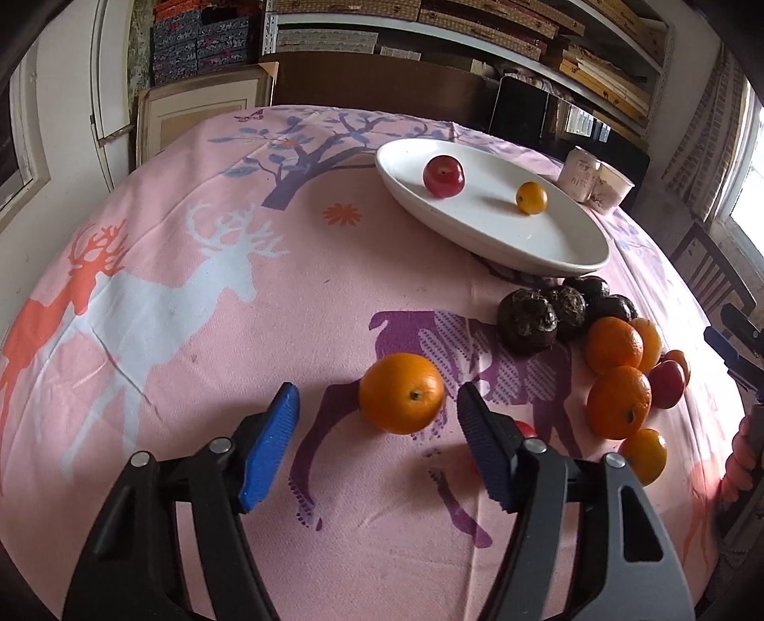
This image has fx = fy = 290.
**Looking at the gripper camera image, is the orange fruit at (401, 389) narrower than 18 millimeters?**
No

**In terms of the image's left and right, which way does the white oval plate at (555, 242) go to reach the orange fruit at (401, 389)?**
left

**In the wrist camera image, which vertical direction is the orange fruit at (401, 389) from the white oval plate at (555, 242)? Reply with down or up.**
down

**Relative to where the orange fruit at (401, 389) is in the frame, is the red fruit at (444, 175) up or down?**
up

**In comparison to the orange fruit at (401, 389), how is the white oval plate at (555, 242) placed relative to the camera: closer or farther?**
farther

